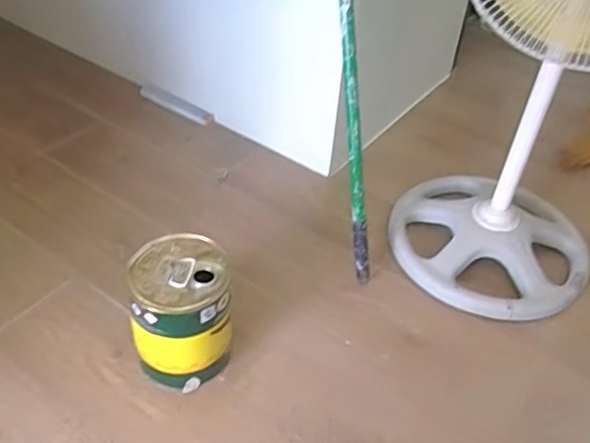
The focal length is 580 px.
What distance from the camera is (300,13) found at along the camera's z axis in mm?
1348

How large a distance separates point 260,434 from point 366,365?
0.764ft

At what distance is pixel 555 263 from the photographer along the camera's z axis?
127.3cm

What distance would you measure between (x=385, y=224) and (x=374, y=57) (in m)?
0.375

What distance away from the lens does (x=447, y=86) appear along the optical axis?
1.912 meters

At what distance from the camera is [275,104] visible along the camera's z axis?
1493 millimetres

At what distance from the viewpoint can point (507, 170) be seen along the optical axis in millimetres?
1162

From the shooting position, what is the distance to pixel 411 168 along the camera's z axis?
1521 millimetres

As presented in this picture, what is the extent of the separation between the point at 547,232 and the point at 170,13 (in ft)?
3.451

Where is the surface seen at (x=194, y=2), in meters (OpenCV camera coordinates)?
(-0.250, -0.540, 1.431)

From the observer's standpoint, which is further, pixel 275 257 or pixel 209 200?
pixel 209 200

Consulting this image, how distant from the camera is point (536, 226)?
1.283 metres

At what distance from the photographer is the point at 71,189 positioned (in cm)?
133.0

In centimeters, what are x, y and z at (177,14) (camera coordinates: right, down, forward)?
(-29.9, -52.4, 146.7)

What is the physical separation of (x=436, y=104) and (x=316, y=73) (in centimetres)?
61.1

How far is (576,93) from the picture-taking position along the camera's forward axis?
1896mm

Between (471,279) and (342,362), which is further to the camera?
(471,279)

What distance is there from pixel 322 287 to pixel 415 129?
0.796m

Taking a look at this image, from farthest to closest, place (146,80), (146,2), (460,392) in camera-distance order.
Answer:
(146,80) → (146,2) → (460,392)

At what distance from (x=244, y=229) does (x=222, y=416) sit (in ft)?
1.384

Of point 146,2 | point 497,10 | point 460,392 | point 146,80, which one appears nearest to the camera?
point 497,10

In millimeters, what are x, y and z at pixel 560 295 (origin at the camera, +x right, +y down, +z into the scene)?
(527, 146, 1149)

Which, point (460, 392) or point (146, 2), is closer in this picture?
point (460, 392)
